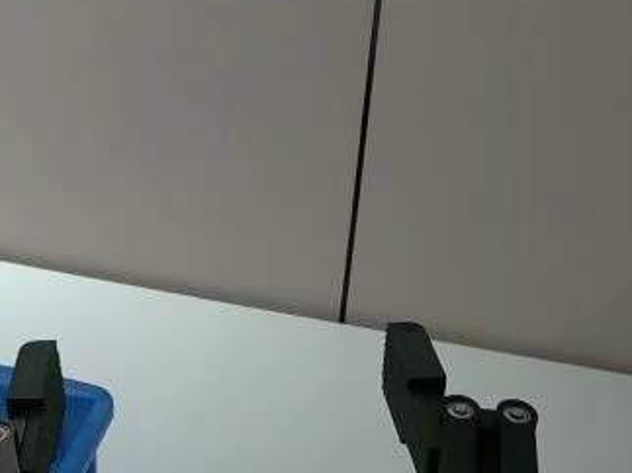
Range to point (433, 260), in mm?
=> Somewhere near 558mm.
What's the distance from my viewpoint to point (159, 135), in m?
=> About 0.542m.
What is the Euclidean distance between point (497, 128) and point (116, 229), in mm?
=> Roughly 286mm.
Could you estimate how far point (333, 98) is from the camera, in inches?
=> Estimated at 20.2in.
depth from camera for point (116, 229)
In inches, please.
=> Roughly 23.0in from the viewpoint.
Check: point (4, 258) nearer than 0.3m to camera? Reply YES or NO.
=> NO
